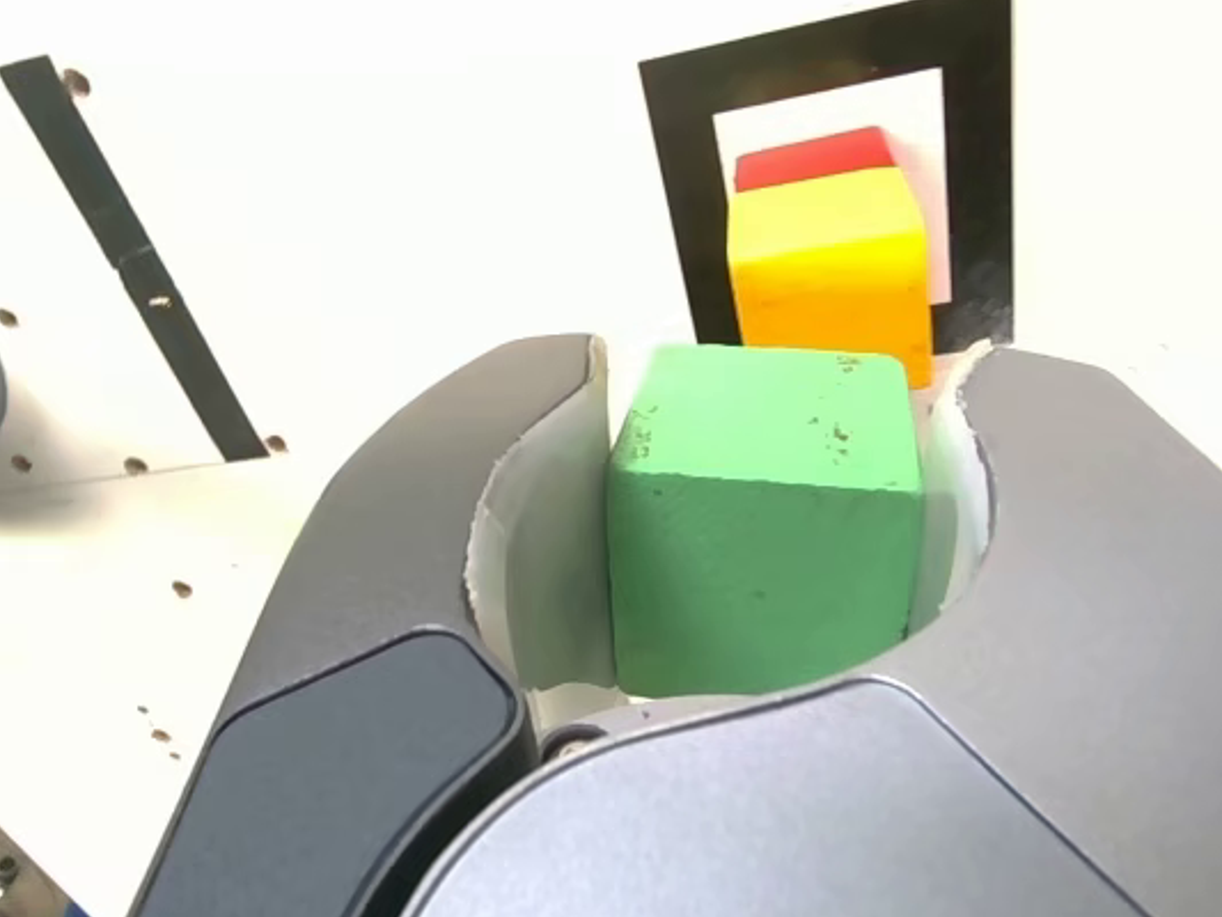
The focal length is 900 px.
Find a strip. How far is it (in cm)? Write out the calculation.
Position in the image: (35, 88)
Edge pixels: (22, 62), (244, 458)
Apparent size = √((244 − 22)² + (458 − 62)²) = 454 px
True size ≈ 14.8 cm
Depth = focal length × true size / apparent size = 900 × 14.8 / 454 = 29.3 cm
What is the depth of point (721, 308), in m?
0.284
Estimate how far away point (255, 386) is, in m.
0.324
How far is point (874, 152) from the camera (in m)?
0.231
